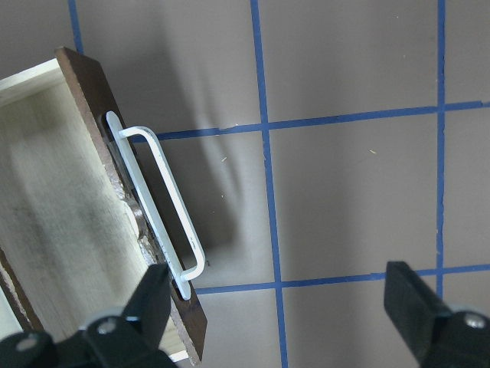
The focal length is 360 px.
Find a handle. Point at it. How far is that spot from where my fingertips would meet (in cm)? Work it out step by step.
Where the fingertips would meet: pixel (276, 269), depth ~ 15.9 cm
Handle: pixel (182, 276), depth ~ 36.4 cm
Ahead = object depth - fingertip depth = 36.4 - 15.9 = 20.5 cm
Right of the fingertips ~ -8.1 cm
Down from the fingertips ~ 5.7 cm
Total distance = sqrt(ahead**2 + right**2 + down**2) = sqrt(20.5**2 + (-8.1)**2 + 5.7**2) = 22.8 cm
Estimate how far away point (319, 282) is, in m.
0.531
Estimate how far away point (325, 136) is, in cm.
48.9
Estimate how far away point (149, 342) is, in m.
0.111
